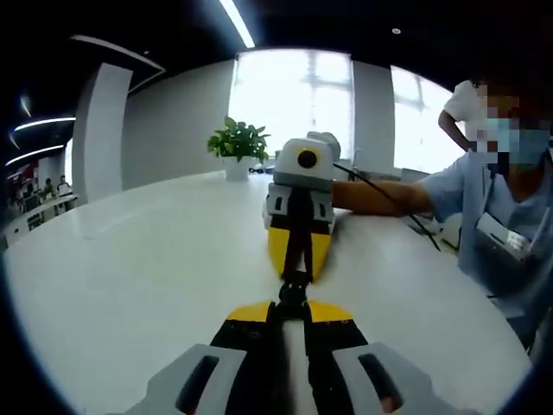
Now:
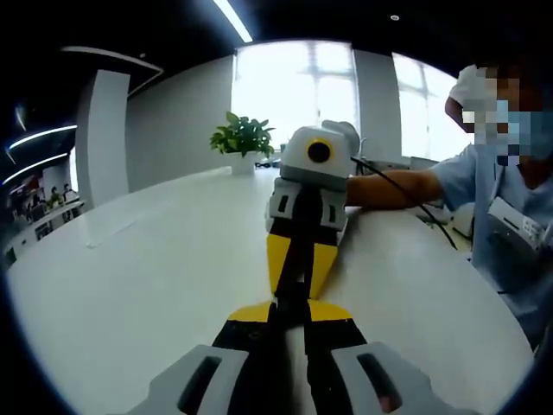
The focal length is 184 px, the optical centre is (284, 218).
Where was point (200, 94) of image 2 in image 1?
[198, 96]
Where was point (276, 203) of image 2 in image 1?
[273, 203]
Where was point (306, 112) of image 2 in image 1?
[302, 120]
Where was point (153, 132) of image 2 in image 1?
[150, 131]
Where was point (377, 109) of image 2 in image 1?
[372, 120]
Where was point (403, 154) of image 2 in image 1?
[395, 165]
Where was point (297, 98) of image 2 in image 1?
[294, 107]
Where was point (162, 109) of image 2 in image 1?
[160, 108]
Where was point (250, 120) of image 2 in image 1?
[247, 126]
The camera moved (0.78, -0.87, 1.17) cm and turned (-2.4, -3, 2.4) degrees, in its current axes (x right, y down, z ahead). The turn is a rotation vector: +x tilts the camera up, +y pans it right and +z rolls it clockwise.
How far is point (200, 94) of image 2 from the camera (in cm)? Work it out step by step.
Same point in image 1: (198, 96)
Lens distortion: too large to triangulate
Depth by eye: about 205.7 cm
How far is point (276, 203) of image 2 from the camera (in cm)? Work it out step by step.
Same point in image 1: (273, 203)
Lens distortion: small
Without the rotation = (273, 203) rotated by (2.4, 3, -2.4) degrees = (282, 196)
Disparity in y = 196 - 203 = -7 px, too small to triangulate
Depth by eye: about 18.8 cm
